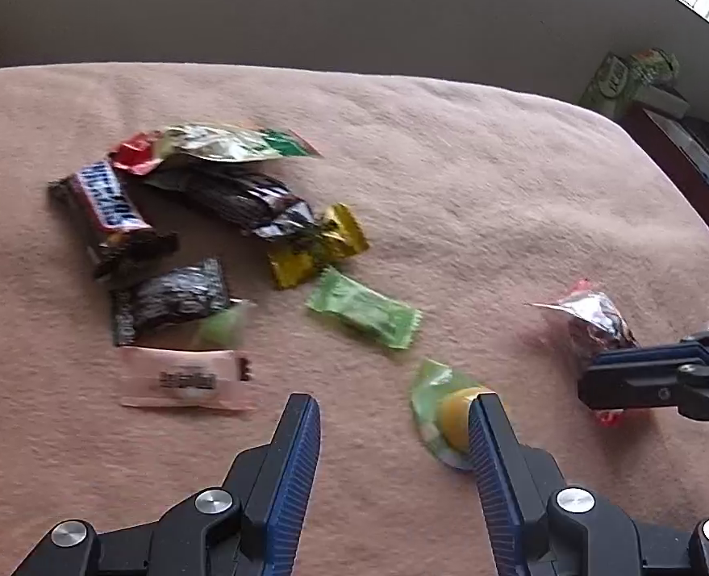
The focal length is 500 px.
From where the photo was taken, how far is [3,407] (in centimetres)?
14.3

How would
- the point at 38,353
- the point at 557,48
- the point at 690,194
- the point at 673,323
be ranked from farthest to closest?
1. the point at 557,48
2. the point at 690,194
3. the point at 673,323
4. the point at 38,353

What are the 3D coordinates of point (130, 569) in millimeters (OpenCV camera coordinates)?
(-37, 46, 66)

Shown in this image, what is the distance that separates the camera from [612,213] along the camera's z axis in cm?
34.2

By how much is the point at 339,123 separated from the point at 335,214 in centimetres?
9.8

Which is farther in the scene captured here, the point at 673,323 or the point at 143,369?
the point at 673,323

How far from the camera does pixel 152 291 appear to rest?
0.184 m

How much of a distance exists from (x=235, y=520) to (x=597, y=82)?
1.050 metres

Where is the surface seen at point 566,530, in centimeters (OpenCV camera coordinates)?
(3.4, 4.1, 7.0)

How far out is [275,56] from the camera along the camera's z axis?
2.343 ft

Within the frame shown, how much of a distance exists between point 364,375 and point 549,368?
0.095 m

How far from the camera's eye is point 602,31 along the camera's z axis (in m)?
0.785

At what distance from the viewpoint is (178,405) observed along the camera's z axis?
0.167 m

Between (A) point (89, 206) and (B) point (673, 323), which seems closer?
(A) point (89, 206)

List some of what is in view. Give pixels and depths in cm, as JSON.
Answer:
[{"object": "yellow wrapper", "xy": [319, 244], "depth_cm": 22.3}, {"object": "green wrapper", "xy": [364, 308], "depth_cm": 21.4}, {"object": "small black sachet", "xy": [170, 297], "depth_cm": 18.3}, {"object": "pink blanket", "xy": [485, 194], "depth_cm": 29.8}, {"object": "green-and-red foil pack", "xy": [218, 142], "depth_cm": 21.8}, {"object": "pale pink sachet", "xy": [185, 384], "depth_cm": 16.9}]

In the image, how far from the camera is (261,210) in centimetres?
20.7

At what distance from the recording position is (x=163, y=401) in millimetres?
166

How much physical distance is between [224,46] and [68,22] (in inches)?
10.01
